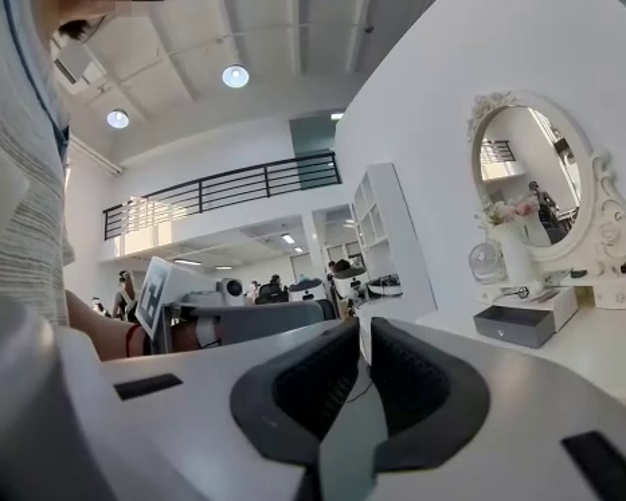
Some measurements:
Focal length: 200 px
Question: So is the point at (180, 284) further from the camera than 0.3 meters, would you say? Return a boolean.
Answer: False

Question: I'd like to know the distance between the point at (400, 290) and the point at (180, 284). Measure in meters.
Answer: Approximately 1.61 meters

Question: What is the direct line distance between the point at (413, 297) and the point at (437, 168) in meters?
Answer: Approximately 1.02 meters

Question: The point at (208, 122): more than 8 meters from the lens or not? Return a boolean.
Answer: False

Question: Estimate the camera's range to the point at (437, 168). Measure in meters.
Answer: Approximately 1.04 meters

